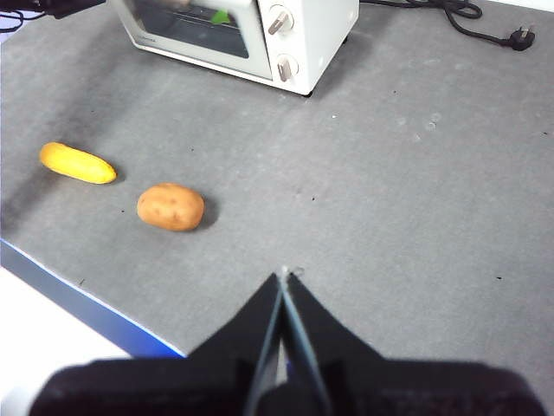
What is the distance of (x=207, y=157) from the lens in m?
0.606

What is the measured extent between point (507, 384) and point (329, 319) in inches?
1.84

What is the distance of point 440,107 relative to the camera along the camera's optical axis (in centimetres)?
60.6

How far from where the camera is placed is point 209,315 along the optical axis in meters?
0.480

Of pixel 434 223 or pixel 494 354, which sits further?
pixel 434 223

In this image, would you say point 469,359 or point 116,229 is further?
point 116,229

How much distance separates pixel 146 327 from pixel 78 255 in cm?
15.4

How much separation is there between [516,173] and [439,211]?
0.401ft

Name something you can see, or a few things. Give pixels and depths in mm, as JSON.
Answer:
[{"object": "yellow vegetable", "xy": [79, 164], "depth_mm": 580}, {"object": "eggplant", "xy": [222, 16], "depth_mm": 585}, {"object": "oven", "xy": [260, 35], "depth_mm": 548}]

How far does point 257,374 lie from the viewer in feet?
0.255

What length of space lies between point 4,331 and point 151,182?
0.268 metres

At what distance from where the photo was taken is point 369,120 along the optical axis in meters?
0.609

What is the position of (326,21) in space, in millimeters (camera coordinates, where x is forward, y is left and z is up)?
(579, -63, 274)

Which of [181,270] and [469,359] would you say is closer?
[469,359]

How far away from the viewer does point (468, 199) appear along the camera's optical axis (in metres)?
0.521

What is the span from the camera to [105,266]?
1.735ft

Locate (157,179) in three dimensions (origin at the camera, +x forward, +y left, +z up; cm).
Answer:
(59.4, 19.2, 4.1)

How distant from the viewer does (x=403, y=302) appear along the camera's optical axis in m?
0.462
